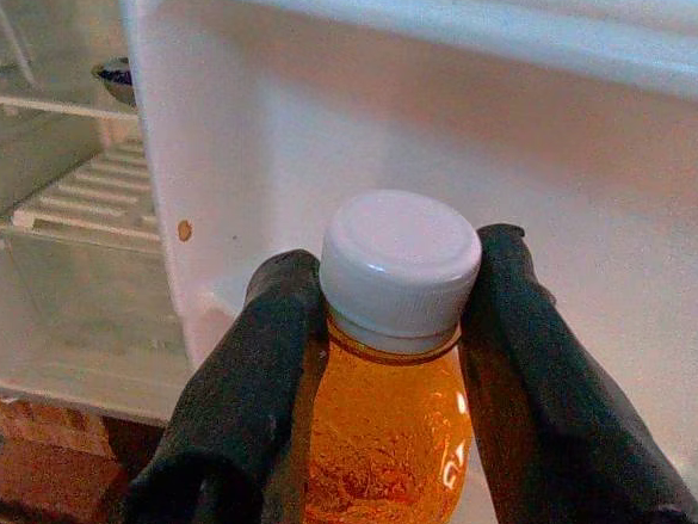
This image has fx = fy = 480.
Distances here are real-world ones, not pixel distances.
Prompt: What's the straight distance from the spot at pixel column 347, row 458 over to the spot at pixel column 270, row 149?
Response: 8.1 inches.

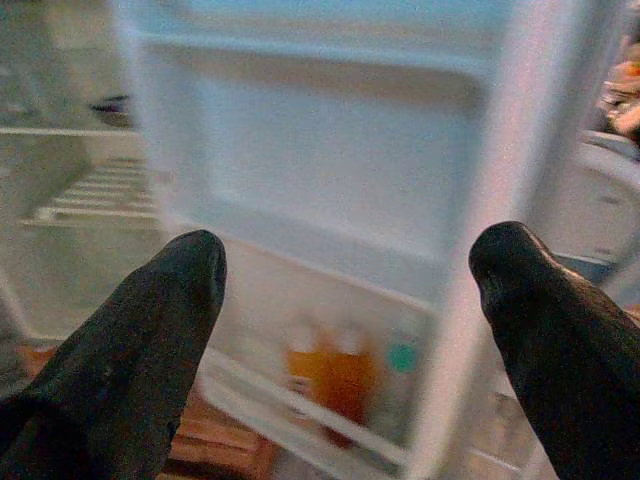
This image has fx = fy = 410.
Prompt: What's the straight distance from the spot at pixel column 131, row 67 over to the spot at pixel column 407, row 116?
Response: 9.8 inches.

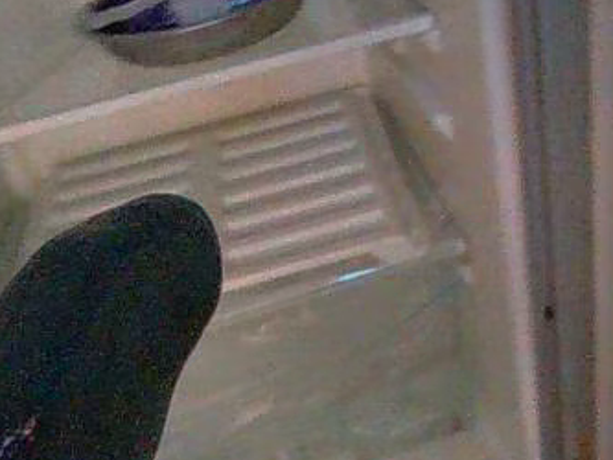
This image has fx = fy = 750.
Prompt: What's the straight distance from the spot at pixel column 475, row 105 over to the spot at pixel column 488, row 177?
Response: 1.7 inches.

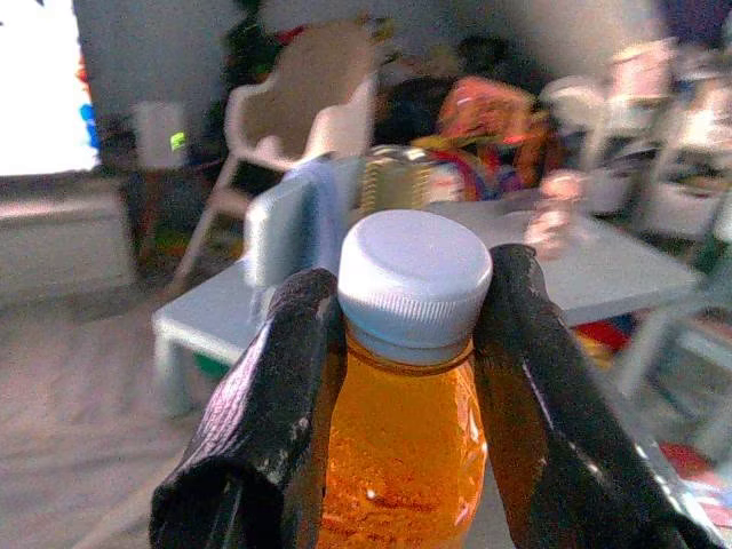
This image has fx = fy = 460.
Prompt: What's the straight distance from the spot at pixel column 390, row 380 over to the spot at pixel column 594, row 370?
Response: 1.4 inches.

